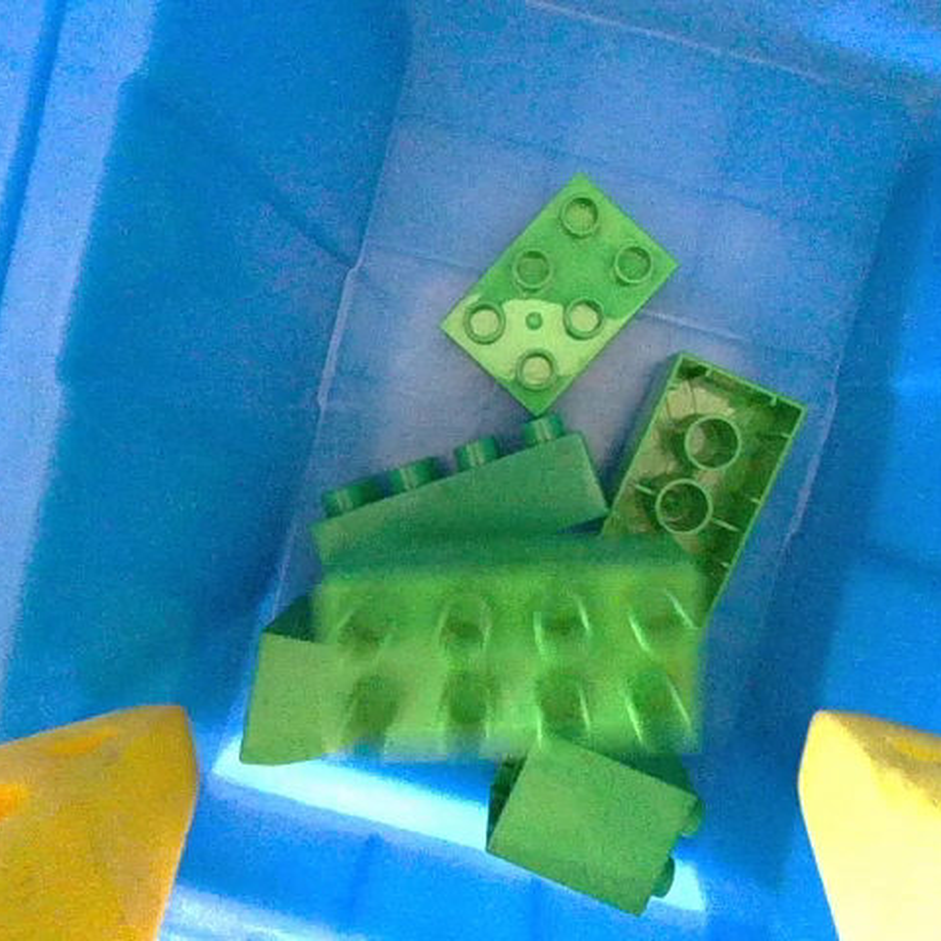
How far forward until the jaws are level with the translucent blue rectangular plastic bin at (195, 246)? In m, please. 0.049
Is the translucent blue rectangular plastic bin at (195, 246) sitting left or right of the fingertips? left
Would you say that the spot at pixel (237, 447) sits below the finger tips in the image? no
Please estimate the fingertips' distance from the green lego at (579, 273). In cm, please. 11.9
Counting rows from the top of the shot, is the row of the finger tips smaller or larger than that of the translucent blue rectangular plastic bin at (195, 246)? larger
